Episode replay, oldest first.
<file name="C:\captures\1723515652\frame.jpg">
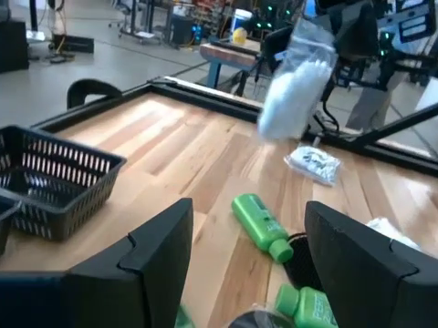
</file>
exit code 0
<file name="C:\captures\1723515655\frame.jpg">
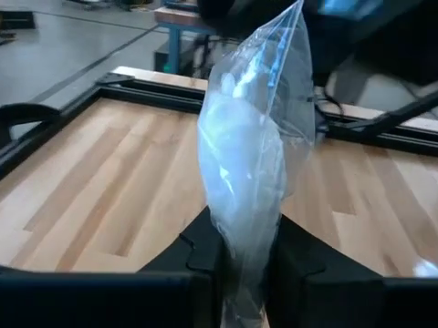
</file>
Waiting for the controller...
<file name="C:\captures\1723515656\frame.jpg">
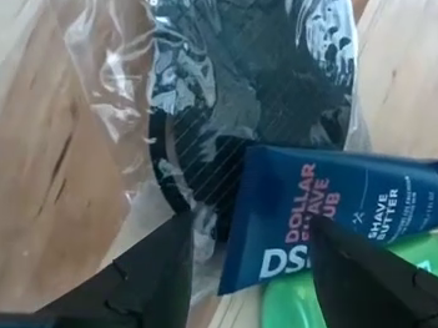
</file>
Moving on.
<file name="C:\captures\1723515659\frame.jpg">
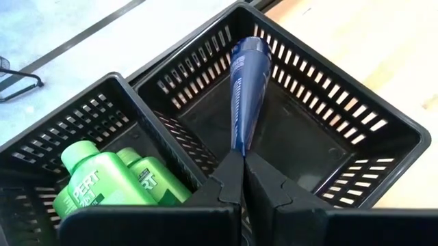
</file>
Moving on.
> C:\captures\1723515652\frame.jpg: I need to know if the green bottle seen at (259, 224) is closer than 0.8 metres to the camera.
yes
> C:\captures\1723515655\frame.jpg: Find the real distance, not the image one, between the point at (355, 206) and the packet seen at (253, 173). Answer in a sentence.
The point at (355, 206) and the packet seen at (253, 173) are 0.370 metres apart.
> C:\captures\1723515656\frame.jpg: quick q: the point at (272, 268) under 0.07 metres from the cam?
no
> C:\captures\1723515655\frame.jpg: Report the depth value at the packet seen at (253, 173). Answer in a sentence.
The distance from the camera to the packet seen at (253, 173) comes out to 0.077 metres.
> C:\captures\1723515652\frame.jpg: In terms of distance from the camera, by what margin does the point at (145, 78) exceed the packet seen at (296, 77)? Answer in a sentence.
The point at (145, 78) sits deeper in the scene than the packet seen at (296, 77), by 3.378 metres.
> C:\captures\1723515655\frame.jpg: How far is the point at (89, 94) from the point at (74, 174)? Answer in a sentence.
As the crow flies, the point at (89, 94) to the point at (74, 174) is 0.220 metres.
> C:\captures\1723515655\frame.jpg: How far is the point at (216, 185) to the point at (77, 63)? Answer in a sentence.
The point at (216, 185) and the point at (77, 63) sit about 3.382 metres from each other.
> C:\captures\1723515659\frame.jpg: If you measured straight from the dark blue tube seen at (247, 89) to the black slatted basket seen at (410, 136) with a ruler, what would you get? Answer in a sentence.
In the real scene, the dark blue tube seen at (247, 89) and the black slatted basket seen at (410, 136) are separated by 0.103 metres, point to point.
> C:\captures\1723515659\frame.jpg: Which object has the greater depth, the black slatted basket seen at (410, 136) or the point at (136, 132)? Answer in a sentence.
Ranking the black slatted basket seen at (410, 136) and the point at (136, 132) by depth, the farther comes out as the point at (136, 132).
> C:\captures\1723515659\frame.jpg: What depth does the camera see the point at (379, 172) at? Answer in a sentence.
The distance from the camera to the point at (379, 172) comes out to 0.132 metres.
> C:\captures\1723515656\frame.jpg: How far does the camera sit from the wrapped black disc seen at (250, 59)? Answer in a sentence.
The depth of the wrapped black disc seen at (250, 59) is 0.109 metres.
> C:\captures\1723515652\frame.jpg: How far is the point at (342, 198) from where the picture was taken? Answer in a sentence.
The point at (342, 198) has a depth from the camera of 0.473 metres.
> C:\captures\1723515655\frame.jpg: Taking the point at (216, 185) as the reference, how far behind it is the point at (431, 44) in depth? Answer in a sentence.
Behind the point at (216, 185), at a greater camera distance, sits the point at (431, 44), by 0.066 metres.
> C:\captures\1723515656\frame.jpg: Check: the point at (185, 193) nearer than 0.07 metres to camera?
no
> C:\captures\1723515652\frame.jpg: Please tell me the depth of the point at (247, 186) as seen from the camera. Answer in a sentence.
From where the picture was taken, the point at (247, 186) is about 0.447 metres away.
